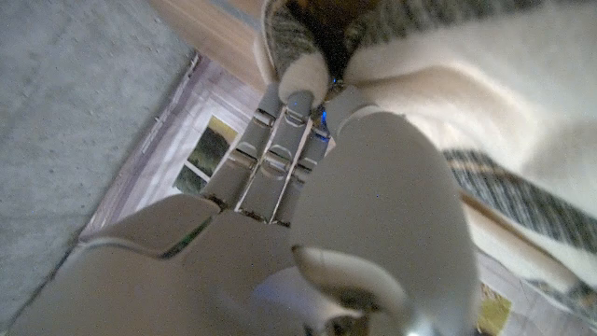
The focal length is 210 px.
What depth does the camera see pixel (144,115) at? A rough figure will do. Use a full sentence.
The distance from the camera to pixel (144,115) is 547 mm.
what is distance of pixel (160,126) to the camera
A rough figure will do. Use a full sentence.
From the viewpoint of this photo, pixel (160,126) is 516 mm away.
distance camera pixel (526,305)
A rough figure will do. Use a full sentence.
In this image, the depth of pixel (526,305) is roughly 369 mm.
